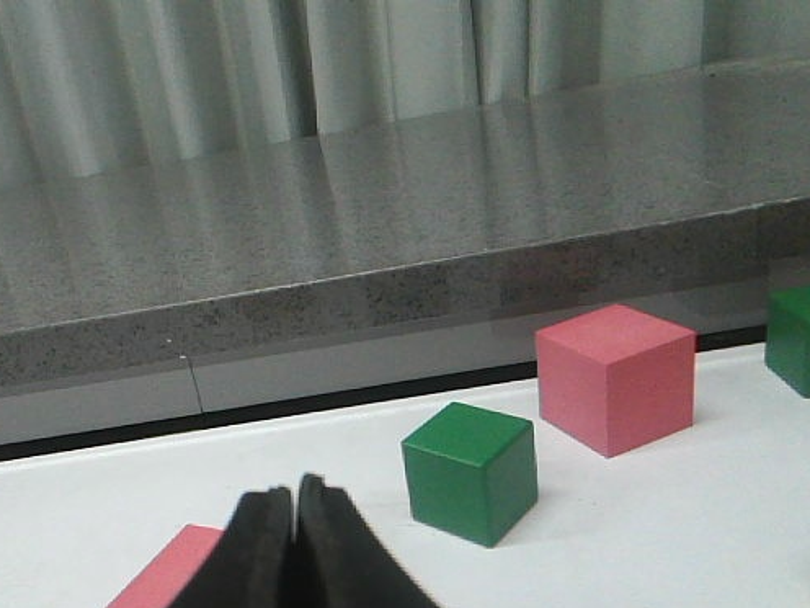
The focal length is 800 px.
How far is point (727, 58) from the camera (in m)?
1.087
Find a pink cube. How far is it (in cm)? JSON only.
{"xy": [614, 366], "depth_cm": 43.1}
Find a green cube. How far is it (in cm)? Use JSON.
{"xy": [471, 464], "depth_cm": 38.6}
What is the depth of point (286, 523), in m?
0.112
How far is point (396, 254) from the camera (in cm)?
54.5
